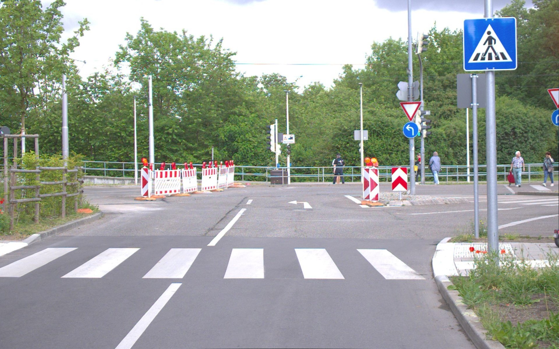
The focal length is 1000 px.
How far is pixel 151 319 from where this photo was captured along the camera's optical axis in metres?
9.39

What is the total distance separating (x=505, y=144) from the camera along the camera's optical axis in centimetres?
6721

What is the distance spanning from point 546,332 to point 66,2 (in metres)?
16.8

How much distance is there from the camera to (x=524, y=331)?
329 inches

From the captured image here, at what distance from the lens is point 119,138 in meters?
68.2

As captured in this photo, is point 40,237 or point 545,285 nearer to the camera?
point 545,285

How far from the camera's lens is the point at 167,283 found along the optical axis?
12.0m

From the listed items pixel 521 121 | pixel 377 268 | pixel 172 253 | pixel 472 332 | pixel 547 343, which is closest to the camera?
pixel 547 343

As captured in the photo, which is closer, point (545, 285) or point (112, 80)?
point (545, 285)

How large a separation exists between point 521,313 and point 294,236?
10052mm

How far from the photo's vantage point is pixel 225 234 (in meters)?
19.4

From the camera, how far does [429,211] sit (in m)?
28.6

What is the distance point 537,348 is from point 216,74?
2569 inches

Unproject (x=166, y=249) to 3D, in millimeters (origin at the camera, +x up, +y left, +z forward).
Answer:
(-1284, 1811, 16281)

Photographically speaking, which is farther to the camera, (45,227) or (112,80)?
(112,80)

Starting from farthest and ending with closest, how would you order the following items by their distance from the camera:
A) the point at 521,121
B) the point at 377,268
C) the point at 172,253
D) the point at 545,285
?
the point at 521,121 > the point at 172,253 > the point at 377,268 > the point at 545,285

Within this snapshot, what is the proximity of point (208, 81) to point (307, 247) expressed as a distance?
50642 millimetres

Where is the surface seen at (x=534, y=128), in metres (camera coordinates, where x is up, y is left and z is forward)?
(2.88, -17.38, 67.45)

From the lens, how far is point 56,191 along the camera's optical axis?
828 inches

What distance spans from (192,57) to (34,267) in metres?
52.7

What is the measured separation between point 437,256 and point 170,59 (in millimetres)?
55959

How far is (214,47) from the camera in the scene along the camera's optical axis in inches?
2825

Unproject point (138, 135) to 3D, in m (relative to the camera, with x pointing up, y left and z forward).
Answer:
(2.42, 9.50, 68.13)
